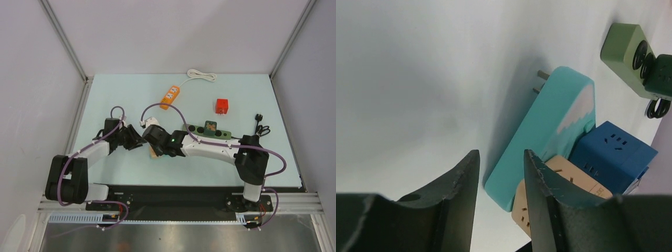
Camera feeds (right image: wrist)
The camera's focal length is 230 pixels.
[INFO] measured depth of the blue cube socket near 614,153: 0.214 m
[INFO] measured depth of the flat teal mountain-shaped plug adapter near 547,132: 0.184 m
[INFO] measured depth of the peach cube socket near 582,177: 0.187 m
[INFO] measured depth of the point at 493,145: 0.203 m
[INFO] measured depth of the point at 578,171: 0.191 m
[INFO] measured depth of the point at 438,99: 0.148 m
